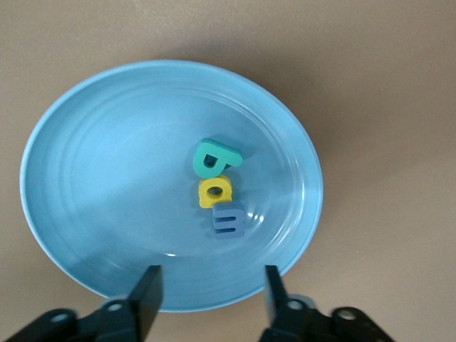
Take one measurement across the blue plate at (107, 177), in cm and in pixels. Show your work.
True size ≈ 19.1 cm
Edges: (25, 147), (317, 222)
Apparent size = sqrt((317 - 25)^2 + (222 - 147)^2) = 301 px
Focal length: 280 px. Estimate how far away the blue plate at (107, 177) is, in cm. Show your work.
Depth = focal length * true size / apparent size = 280 * 19.1 / 301 = 17.8 cm
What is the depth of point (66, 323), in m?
0.102
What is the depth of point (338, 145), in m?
0.205
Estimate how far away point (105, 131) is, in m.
0.178
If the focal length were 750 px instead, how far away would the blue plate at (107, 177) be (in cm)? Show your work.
Depth = focal length * true size / apparent size = 750 * 19.1 / 301 = 47.6 cm
